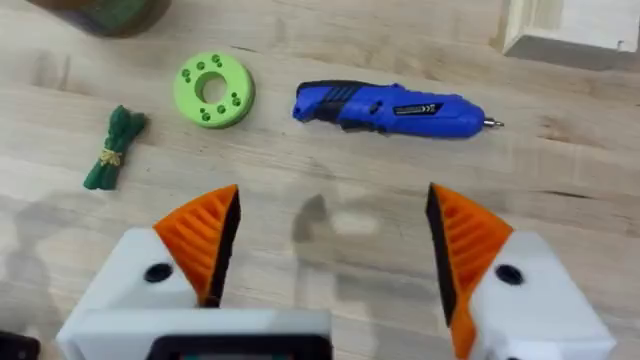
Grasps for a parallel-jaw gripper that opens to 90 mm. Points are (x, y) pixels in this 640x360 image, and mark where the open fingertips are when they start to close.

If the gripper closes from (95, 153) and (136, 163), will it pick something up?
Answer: Yes

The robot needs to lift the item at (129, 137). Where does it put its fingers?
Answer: [[95, 154], [143, 146]]

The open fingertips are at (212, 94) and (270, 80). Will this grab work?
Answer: Yes

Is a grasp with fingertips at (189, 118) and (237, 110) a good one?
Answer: No

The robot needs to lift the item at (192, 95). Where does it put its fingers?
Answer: [[211, 138], [214, 90]]

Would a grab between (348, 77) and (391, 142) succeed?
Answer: Yes

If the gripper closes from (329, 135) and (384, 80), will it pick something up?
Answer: Yes

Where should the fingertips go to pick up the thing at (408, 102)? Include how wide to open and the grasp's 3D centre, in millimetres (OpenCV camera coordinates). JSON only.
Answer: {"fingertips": [[381, 141], [388, 77]], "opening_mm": 74, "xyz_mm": [68, -73, 410]}

